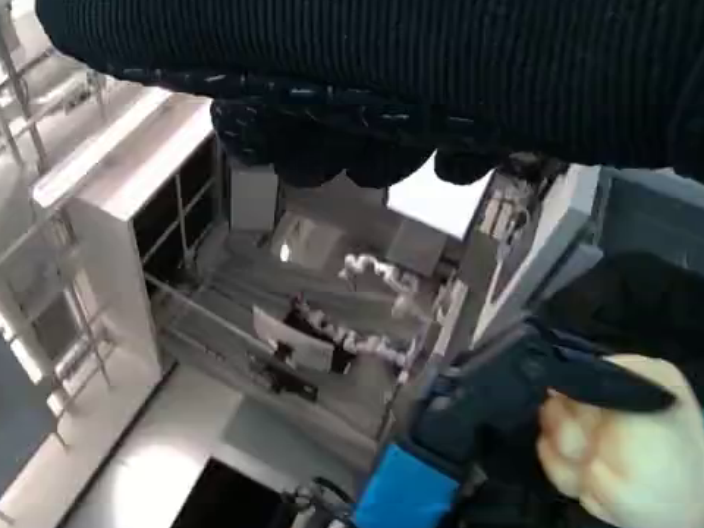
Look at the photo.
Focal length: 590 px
the point at (x=597, y=46) vs the point at (x=687, y=465) nearer:
The point at (x=597, y=46)
dist the point at (x=687, y=465) to the point at (x=389, y=33):
7 inches
further back: the point at (x=618, y=27) or the point at (x=669, y=465):
The point at (x=669, y=465)
depth at the point at (x=682, y=96):
3 inches
